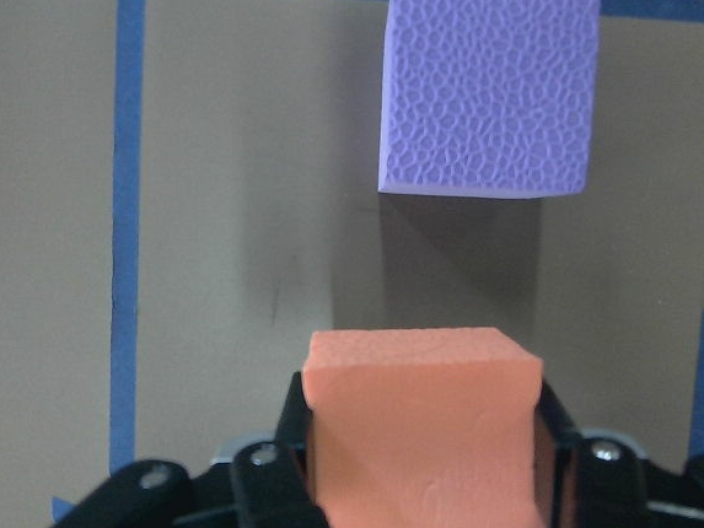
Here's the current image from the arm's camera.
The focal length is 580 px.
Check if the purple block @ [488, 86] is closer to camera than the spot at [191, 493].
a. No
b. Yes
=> a
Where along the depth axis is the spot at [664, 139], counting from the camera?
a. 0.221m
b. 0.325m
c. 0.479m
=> a
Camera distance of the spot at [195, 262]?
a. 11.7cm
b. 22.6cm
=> b
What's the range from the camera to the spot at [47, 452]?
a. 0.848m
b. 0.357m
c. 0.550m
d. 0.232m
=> d
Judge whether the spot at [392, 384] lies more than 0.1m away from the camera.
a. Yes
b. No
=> a
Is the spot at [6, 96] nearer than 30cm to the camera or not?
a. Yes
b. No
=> a
